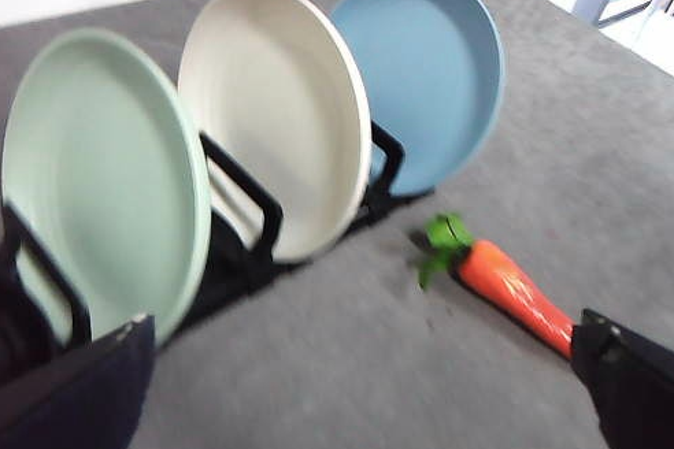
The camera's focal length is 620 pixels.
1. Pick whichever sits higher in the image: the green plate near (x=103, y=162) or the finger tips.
The green plate near (x=103, y=162) is higher in the image.
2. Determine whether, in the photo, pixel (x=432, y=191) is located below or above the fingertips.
In the photo, pixel (x=432, y=191) is above the fingertips.
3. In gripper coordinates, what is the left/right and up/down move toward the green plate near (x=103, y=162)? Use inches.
Go 7.0 inches to the left and 1.8 inches down.
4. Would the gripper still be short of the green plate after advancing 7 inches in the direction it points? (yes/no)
Yes.
